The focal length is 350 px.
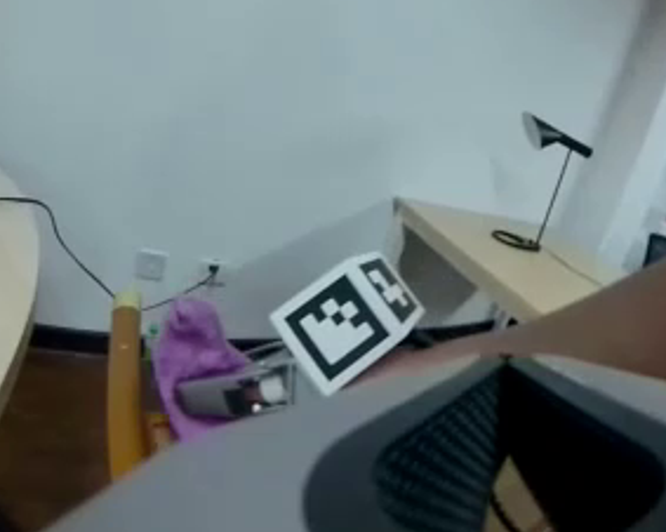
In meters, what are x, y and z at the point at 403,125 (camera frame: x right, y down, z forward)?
(0.221, -0.476, 1.144)

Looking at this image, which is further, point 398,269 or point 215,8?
point 398,269

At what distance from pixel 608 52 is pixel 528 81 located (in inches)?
24.49

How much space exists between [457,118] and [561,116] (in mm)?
611

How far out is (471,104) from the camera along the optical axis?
3.807ft

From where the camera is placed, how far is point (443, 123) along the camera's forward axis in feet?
3.853

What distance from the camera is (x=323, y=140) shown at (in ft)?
3.629

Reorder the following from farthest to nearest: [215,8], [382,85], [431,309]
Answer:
1. [431,309]
2. [382,85]
3. [215,8]

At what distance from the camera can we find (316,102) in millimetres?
1039

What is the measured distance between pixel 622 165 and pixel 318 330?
1.965m

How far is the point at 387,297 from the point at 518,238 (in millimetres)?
1107

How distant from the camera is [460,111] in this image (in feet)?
3.822

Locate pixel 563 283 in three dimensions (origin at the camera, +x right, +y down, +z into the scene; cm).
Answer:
(64.5, 7.9, 88.6)

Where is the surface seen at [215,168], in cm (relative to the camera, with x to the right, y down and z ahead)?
(-35.3, -27.0, 106.8)

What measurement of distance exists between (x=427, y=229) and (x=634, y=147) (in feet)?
4.466

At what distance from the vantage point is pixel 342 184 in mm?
1203

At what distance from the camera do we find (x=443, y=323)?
5.597 ft

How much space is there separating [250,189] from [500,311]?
141.4 centimetres

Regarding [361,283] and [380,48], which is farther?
[380,48]

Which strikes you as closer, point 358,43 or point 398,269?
point 358,43

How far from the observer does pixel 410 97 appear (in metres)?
1.094

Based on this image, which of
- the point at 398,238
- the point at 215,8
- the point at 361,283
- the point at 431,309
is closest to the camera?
the point at 361,283

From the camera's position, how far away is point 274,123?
41.07 inches
